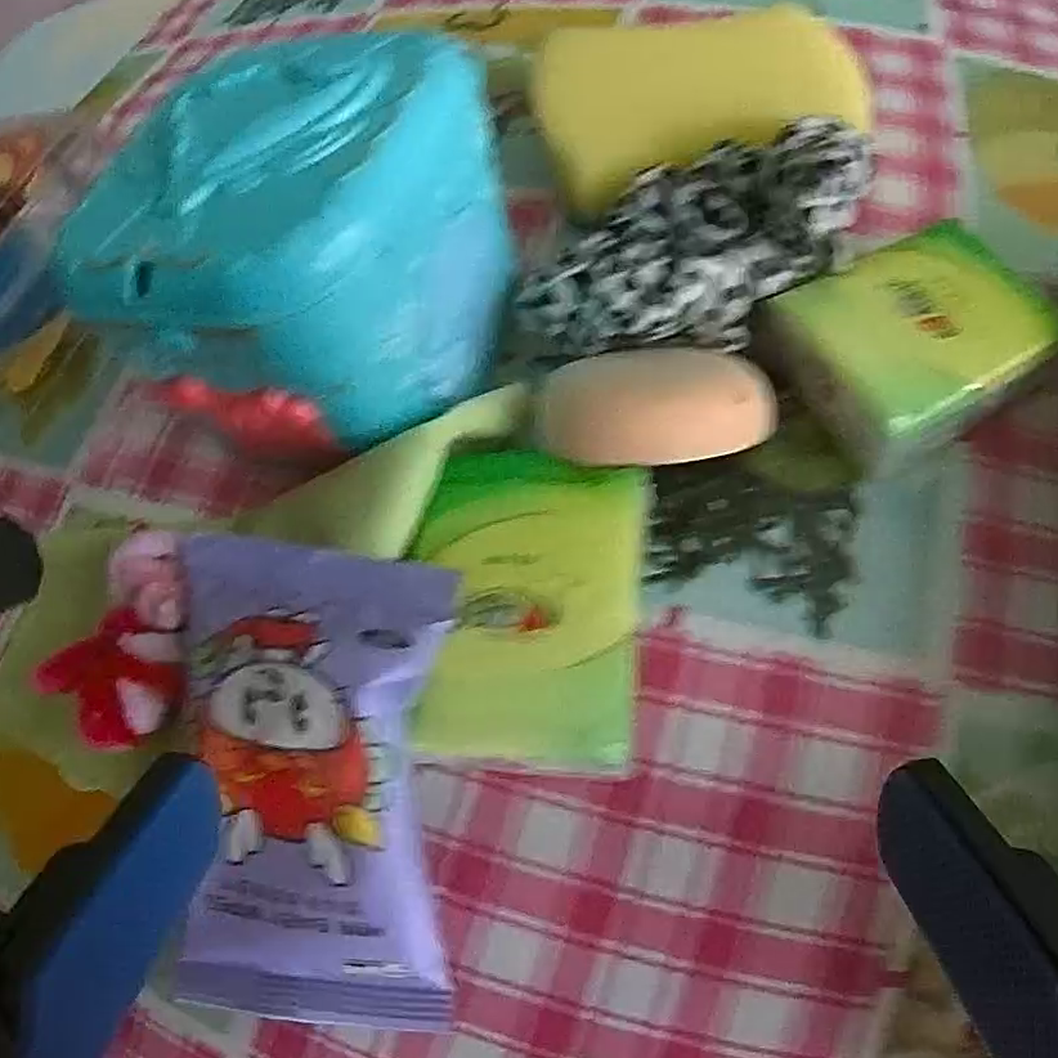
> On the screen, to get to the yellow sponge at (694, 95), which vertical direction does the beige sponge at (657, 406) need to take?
up
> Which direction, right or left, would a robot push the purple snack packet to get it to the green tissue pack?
right
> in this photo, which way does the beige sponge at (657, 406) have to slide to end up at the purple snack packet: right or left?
left
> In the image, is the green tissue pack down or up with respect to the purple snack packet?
up
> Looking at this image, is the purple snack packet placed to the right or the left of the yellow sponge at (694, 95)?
left
